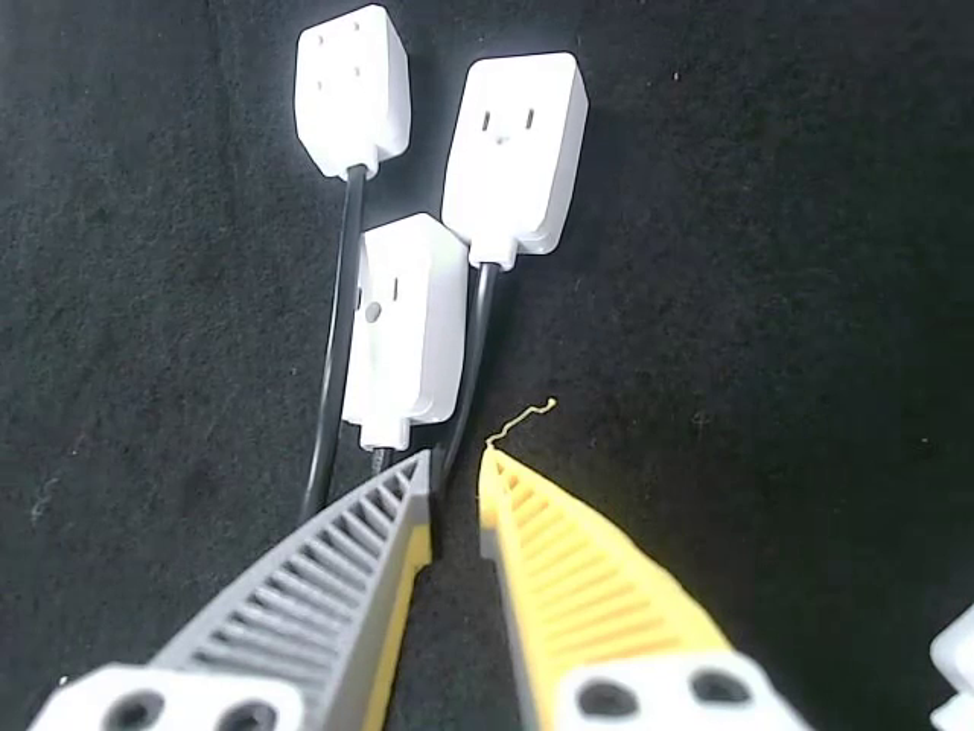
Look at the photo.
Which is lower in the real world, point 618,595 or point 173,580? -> Point 173,580.
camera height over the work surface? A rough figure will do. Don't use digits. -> Six inches.
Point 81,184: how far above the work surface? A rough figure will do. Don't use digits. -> Zero inches.
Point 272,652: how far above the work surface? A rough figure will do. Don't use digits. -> Three inches.
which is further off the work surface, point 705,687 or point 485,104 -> Point 705,687.
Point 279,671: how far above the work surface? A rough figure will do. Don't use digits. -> Three inches.
